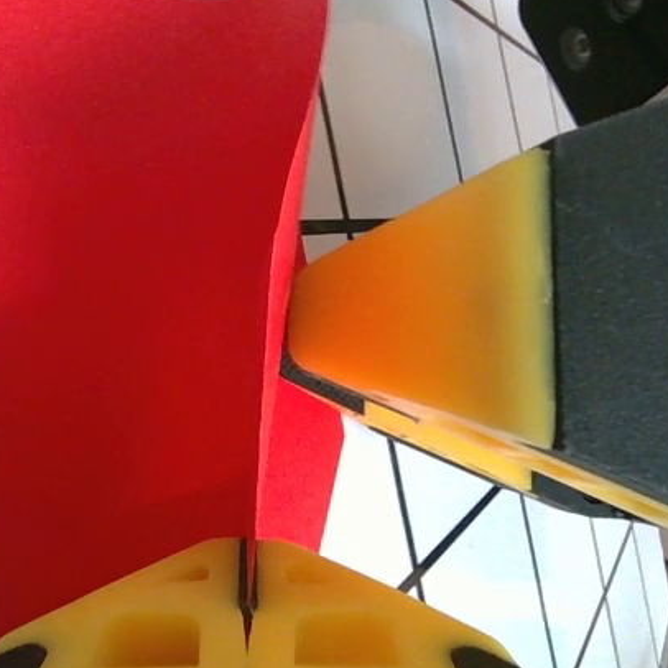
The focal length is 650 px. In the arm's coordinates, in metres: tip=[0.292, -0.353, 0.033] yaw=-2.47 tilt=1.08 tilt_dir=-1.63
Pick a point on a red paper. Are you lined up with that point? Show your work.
Red paper: at (111, 300)
Spot straight below the gripper: (148, 565)
Gap right in the image ≈ -0.011 m
Gap up in the image ≈ 0.043 m
Image right, in the arm's axes = (cos(yaw), sin(yaw)) = (cos(-2.47), sin(-2.47)) = (-0.783, -0.622)
Image up, in the arm's axes = (-sin(yaw), cos(yaw)) = (0.622, -0.783)
Move = gap right × image right + gap up × image up = -0.011 × (-0.783, -0.622) + 0.043 × (0.622, -0.783) = (0.035, -0.027) m
Target = tip + move = (0.292, -0.353) + (0.035, -0.027) = (0.327, -0.380) m
Distance to move = √(0.035² + (-0.027)²) = 0.044 m
Lined up (within 0.02 m)? 0.044 ≥ 0.02, so no
